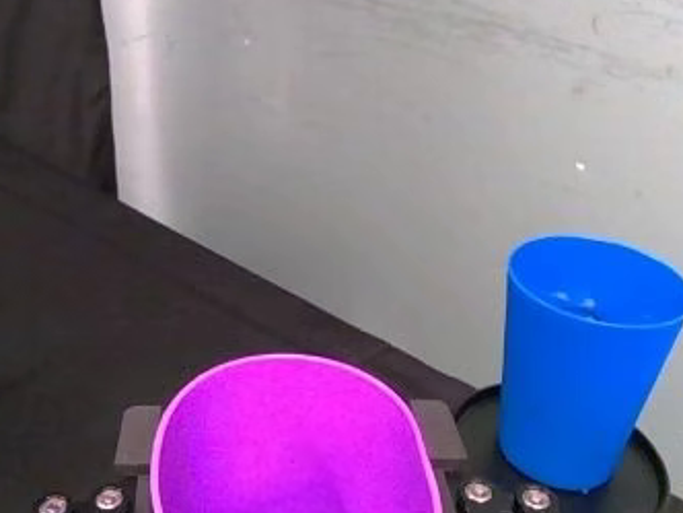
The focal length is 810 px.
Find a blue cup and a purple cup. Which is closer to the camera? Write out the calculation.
Blue cup: at (591, 363), depth ~ 27.4 cm
Purple cup: at (295, 495), depth ~ 16.7 cm
Depths: 16.7 < 27.4
Answer: purple cup
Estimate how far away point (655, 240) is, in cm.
69.1
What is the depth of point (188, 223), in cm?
114.6
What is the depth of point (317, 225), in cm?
96.4
